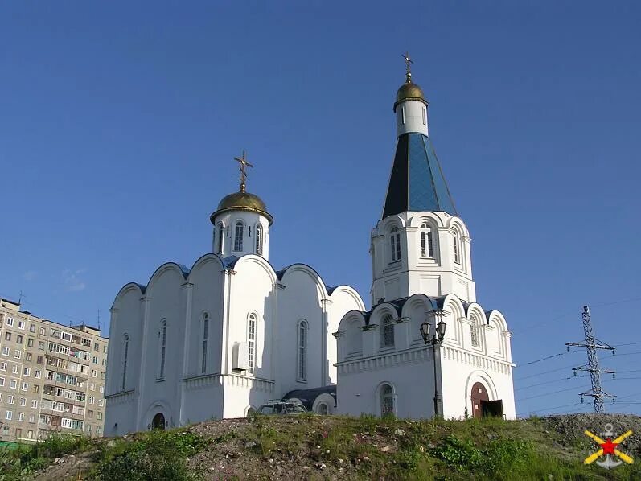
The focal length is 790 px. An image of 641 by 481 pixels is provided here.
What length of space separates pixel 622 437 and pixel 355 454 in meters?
4.67

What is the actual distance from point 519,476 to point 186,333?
15378mm

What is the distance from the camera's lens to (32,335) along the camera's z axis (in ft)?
167

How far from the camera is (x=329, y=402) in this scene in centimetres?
2461

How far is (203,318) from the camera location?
26.5 metres

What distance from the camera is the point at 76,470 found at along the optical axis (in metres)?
14.3

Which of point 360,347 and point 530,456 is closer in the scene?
point 530,456

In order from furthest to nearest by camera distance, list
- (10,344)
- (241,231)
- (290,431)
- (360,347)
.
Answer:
(10,344) → (241,231) → (360,347) → (290,431)

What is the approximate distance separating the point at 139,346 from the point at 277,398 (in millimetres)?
5700

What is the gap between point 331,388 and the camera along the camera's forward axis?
25859 millimetres

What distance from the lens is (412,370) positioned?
74.0 ft

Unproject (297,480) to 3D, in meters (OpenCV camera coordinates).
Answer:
(-0.39, 4.01, 13.16)

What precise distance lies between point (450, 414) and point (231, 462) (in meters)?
9.60

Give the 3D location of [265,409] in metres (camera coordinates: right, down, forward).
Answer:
(-1.77, 5.37, 25.06)

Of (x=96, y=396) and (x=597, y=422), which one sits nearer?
(x=597, y=422)

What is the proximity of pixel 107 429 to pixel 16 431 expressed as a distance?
2364 cm

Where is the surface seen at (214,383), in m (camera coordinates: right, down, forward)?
(-3.37, 4.53, 24.99)

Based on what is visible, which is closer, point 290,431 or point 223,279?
point 290,431

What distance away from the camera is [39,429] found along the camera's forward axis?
49821mm

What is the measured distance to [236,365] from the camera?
25111 millimetres

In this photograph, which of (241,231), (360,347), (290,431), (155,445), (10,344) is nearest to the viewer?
(155,445)

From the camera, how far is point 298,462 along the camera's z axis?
45.1 feet

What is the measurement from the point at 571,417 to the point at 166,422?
14.8 m
